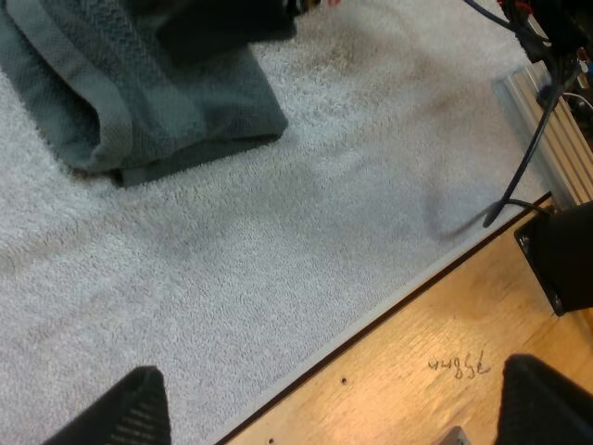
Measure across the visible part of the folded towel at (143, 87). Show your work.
Real size ≈ 15.9 cm
Endpoints: (15, 87), (271, 87)
Apparent size = 271 - 15 = 256 px
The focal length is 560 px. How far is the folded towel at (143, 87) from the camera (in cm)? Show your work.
Distance from the camera = focal length * real size / apparent size = 560 * 15.9 / 256 = 34.8 cm
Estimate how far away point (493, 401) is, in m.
0.47
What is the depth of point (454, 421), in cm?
44.1
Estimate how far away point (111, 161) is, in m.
0.31
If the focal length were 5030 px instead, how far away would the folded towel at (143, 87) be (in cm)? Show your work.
Distance from the camera = focal length * real size / apparent size = 5030 * 15.9 / 256 = 312.4 cm
